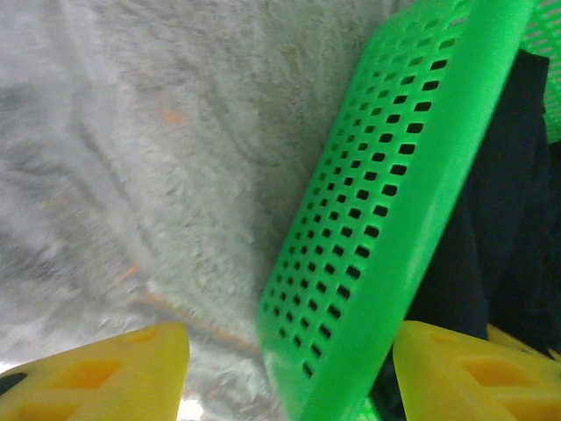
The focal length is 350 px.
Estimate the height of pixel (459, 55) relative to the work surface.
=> 3.0 inches.
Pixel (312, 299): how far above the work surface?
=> 2.0 inches.
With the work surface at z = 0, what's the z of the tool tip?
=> 3.1 inches.
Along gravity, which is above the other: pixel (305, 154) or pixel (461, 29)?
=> Pixel (461, 29).
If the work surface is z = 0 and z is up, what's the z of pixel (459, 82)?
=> 3.2 inches.
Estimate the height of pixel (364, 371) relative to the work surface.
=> 3.4 inches.
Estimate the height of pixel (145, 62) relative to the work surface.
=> 0.0 inches.
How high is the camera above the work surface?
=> 5.8 inches.
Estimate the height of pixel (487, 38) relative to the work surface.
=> 3.3 inches.
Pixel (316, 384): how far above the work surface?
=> 3.0 inches.
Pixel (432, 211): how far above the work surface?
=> 3.5 inches.
